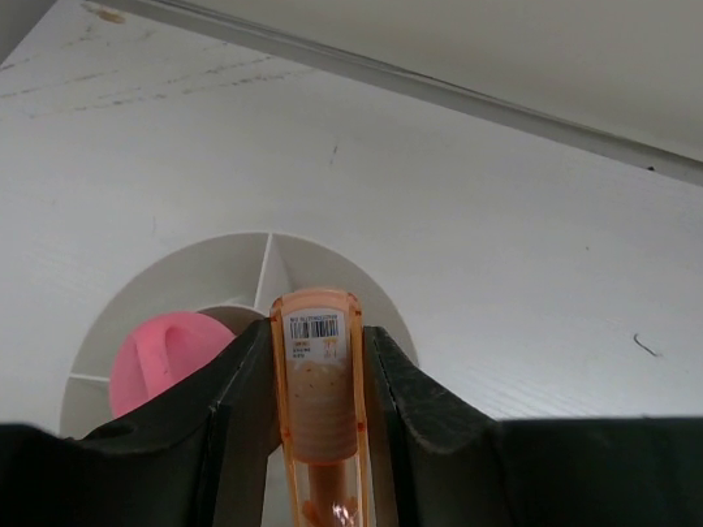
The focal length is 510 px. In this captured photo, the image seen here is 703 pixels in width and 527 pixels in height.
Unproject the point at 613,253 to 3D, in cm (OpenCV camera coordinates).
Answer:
(16.1, -0.6, 31.5)

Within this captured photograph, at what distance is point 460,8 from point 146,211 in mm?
246

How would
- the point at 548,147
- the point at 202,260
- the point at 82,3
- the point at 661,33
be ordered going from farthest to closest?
the point at 82,3, the point at 548,147, the point at 661,33, the point at 202,260

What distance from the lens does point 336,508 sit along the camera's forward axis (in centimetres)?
14.1

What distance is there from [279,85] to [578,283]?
0.252m

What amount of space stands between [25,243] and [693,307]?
0.427 meters

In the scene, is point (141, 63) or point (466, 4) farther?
point (141, 63)

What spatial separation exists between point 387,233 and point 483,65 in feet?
0.470

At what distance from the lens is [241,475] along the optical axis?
0.273 feet

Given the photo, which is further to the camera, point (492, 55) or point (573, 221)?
point (492, 55)

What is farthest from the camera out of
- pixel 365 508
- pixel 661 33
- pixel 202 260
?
pixel 661 33

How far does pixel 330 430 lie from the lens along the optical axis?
0.135 m

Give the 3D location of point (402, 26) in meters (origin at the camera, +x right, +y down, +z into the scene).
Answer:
(0.036, -0.166, 0.362)

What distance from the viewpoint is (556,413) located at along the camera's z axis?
0.278m

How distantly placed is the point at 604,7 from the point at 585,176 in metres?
0.100

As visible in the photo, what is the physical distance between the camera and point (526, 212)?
1.082 feet

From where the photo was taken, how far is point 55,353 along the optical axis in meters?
0.308

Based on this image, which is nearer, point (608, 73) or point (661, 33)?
point (661, 33)

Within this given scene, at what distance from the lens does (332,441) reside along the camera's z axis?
135 millimetres

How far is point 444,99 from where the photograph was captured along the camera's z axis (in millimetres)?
376

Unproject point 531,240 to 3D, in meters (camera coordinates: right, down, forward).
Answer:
(0.113, -0.014, 0.321)

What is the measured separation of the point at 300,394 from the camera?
13.4 centimetres

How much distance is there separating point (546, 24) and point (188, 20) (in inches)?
11.17
